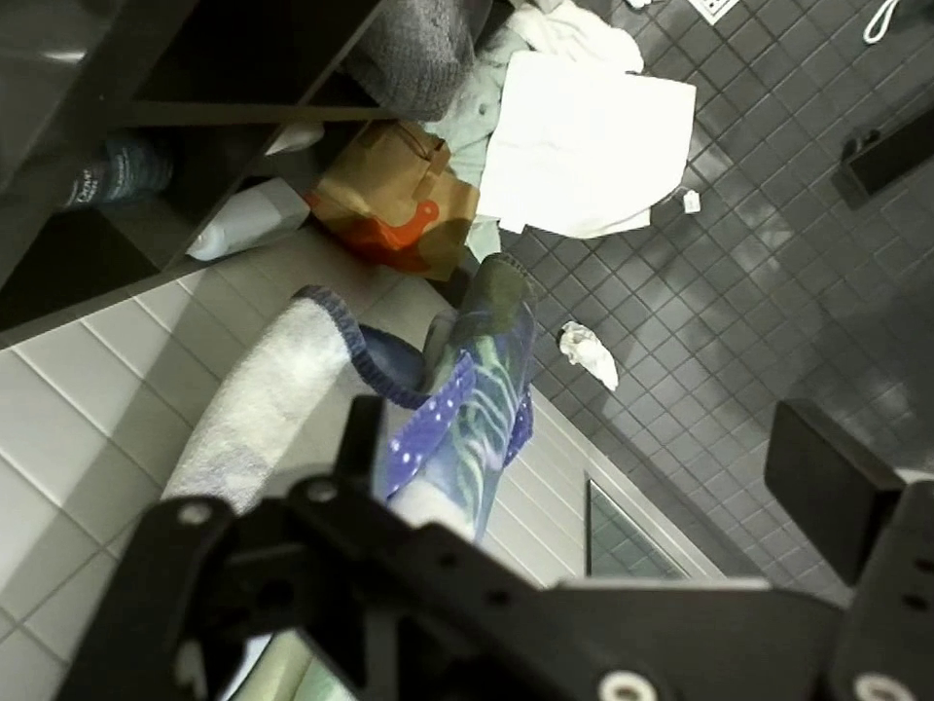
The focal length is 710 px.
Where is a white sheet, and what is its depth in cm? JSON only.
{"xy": [591, 146], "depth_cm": 116.0}
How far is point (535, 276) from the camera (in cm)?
130.1
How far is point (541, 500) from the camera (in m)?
1.045
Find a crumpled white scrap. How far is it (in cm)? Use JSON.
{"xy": [589, 355], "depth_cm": 130.7}
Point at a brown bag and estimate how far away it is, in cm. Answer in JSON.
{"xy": [397, 186], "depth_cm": 100.5}
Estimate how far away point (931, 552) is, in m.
0.094
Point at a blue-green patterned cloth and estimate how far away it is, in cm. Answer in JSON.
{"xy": [492, 390], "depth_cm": 57.1}
